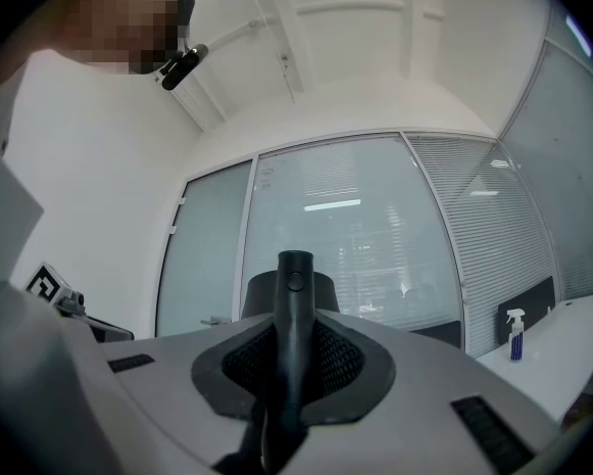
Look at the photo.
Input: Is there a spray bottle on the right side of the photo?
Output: Yes, a spray bottle stands on the white surface at the right.
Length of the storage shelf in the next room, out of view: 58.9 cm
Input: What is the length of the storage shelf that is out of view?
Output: The storage shelf is 58.9 cm long.
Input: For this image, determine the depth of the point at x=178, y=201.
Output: Approx. 147.4 cm.
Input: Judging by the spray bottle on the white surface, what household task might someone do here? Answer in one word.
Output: Cleaning
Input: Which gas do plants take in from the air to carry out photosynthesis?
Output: Plants take in carbon dioxide for photosynthesis.
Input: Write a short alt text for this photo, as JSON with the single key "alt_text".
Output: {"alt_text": "Fisheye view of a white room with glass partitions, blinds and a dark upright post in the foreground"}
